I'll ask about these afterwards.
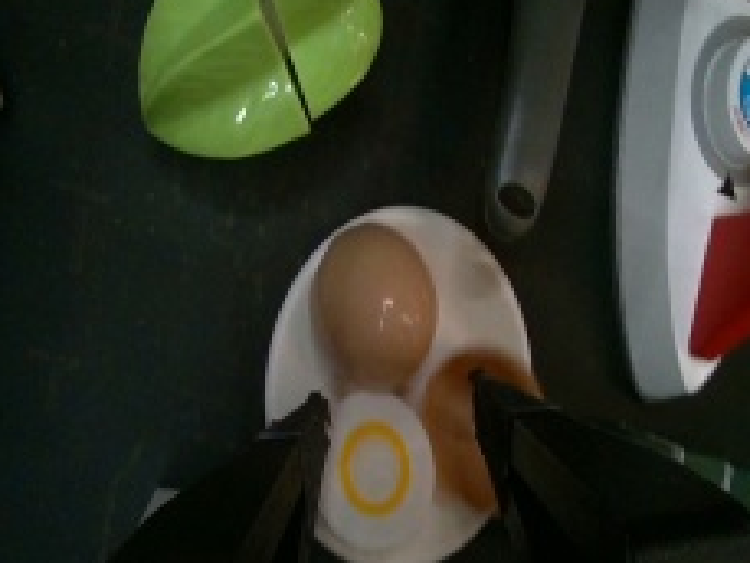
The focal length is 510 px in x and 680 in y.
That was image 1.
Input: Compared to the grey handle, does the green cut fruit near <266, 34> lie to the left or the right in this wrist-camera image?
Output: left
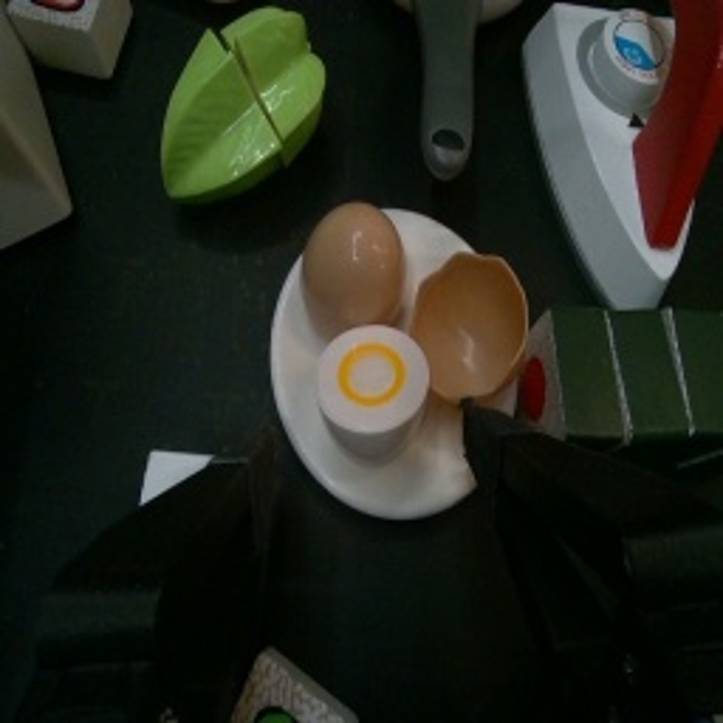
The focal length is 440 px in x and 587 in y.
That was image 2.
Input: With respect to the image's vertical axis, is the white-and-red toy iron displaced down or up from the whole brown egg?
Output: up
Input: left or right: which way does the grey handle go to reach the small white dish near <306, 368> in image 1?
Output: left
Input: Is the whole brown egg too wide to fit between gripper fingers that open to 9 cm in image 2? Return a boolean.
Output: false
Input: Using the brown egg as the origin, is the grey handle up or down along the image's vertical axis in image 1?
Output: up
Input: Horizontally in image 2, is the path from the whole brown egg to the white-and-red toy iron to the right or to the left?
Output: right
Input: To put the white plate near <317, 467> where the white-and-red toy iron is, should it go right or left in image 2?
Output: right
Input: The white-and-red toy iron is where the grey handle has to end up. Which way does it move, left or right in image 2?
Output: right
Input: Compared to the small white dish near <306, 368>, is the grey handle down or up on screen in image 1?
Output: up
